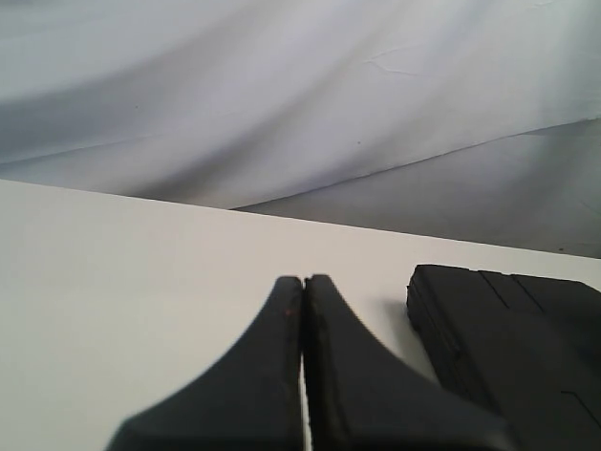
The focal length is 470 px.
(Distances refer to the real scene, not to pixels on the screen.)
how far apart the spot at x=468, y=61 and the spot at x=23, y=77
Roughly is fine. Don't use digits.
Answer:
seventy-seven centimetres
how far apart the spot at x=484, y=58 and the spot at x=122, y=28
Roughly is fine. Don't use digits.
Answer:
sixty-three centimetres
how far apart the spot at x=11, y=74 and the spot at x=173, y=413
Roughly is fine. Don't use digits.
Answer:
ninety-two centimetres
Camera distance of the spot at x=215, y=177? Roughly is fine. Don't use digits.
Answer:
eighty-nine centimetres
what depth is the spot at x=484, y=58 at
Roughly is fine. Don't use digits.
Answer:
eighty-three centimetres
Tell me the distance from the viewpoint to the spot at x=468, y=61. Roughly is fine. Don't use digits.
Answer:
eighty-three centimetres
